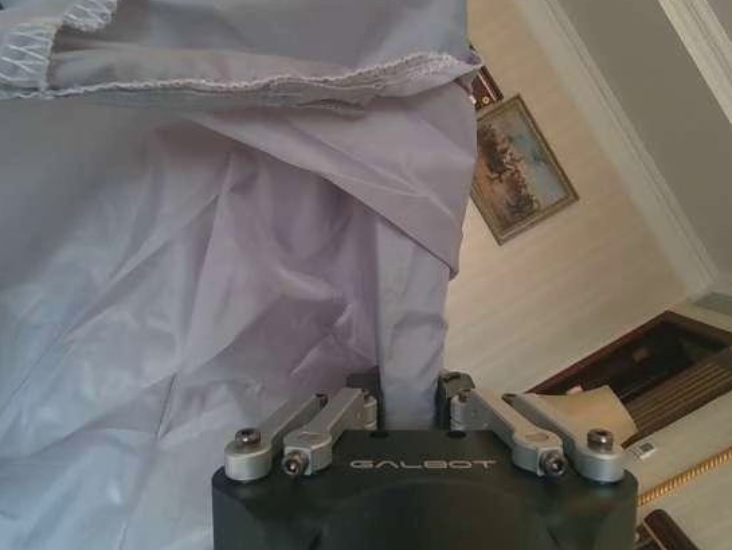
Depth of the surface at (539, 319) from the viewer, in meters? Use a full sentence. The range from the camera to the surface at (539, 319) is 3.60 m.
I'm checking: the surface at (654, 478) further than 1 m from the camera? Yep.
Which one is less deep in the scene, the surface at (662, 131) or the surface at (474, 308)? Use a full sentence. Of the surface at (662, 131) and the surface at (474, 308), the one in front from the camera's view is the surface at (662, 131).
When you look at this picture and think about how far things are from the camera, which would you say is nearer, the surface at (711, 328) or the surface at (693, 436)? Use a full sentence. In the depth comparison of the surface at (711, 328) and the surface at (693, 436), the closer one is the surface at (693, 436).
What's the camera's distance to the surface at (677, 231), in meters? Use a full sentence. The surface at (677, 231) appears at a camera distance of 3.46 m.
